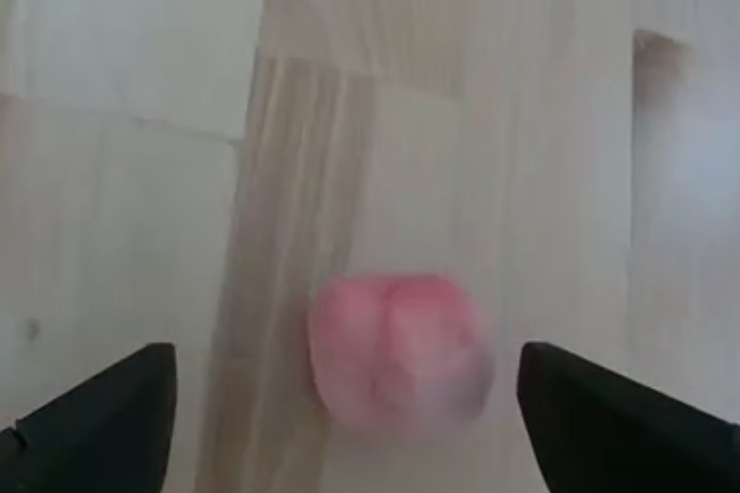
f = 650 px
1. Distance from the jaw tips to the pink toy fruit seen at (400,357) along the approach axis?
Approx. 0.3 in
